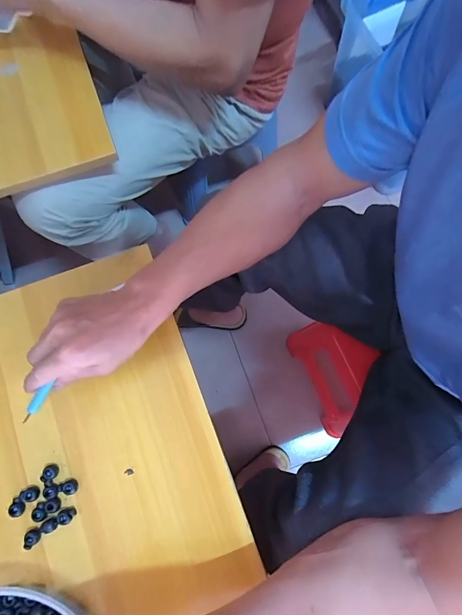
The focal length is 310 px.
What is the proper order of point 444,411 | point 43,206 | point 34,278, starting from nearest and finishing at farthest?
point 444,411, point 43,206, point 34,278

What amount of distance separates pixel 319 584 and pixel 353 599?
0.095 ft

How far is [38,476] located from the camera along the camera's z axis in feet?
1.11

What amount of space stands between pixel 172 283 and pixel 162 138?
320 millimetres

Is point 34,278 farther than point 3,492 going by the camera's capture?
Yes

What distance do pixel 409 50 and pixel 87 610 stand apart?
0.59 m

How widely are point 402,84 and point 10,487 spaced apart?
53.9 cm

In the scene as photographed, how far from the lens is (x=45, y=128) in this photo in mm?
534

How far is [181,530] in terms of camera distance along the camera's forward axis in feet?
1.05

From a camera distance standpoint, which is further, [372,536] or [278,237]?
[278,237]

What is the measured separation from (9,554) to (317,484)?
354 millimetres

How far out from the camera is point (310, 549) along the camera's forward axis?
279 mm

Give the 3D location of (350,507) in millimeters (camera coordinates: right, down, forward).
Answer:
(132, 223, 323)

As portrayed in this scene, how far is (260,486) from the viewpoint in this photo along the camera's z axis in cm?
60.4

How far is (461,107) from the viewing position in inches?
9.24

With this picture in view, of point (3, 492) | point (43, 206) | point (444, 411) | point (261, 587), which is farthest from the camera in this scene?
point (43, 206)

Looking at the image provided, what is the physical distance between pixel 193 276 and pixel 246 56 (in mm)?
302

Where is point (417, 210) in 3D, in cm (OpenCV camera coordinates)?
(18.1, -9.2, 31.6)

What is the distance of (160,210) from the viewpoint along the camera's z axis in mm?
956

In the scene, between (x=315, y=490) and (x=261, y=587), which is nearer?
(x=261, y=587)

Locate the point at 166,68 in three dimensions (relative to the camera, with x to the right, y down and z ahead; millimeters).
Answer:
(-83, -306, 450)

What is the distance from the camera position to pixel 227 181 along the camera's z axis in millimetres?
1006

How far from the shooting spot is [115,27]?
17.17 inches
